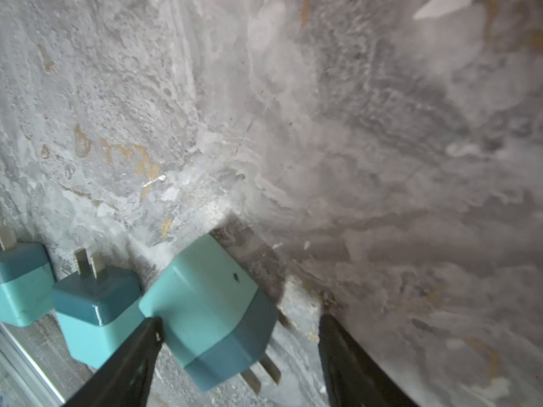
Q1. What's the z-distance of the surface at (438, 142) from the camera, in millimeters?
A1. Roughly 76 millimeters from the viewpoint.

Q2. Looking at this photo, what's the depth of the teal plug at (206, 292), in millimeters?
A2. Around 82 millimeters.

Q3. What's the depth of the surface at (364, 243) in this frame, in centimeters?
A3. 9 centimeters, roughly.

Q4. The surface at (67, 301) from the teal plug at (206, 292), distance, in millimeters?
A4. About 80 millimeters.

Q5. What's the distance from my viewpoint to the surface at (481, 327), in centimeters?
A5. Close to 9 centimeters.

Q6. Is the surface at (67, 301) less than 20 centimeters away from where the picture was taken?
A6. yes

